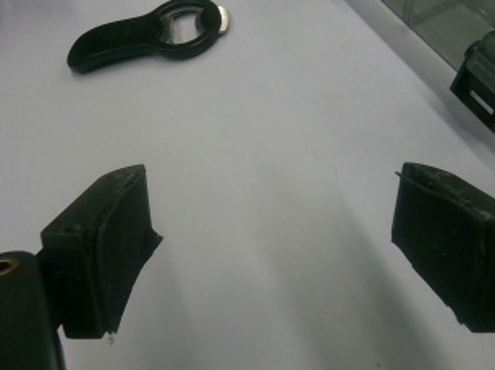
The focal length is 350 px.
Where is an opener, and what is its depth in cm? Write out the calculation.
Location: (143, 33)
Edges: (73, 44), (228, 23)
Span in pixels = √((228 − 73)² + (44 − 23)²) = 156 px
Actual span ≈ 9.6 cm
Depth = focal length × actual span ÷ span in pixels = 350 × 9.6 ÷ 156 = 21.5 cm
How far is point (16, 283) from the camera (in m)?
0.063
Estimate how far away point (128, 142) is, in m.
0.181
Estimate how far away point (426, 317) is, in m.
0.118
